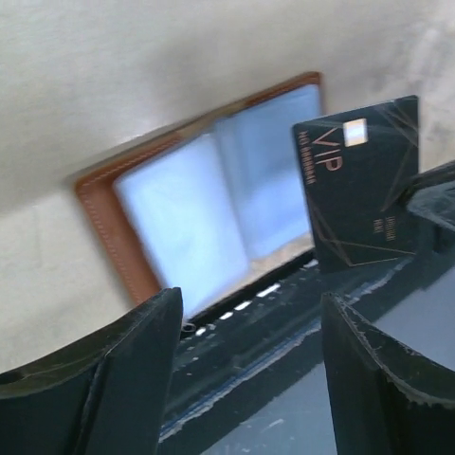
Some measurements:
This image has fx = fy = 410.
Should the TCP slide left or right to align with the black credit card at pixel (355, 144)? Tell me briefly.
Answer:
Right, I think.
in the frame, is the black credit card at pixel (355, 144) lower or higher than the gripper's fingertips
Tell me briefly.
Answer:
The black credit card at pixel (355, 144) is higher in the frame.
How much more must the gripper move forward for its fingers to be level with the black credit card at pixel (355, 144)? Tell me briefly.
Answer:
About 6.0 cm.
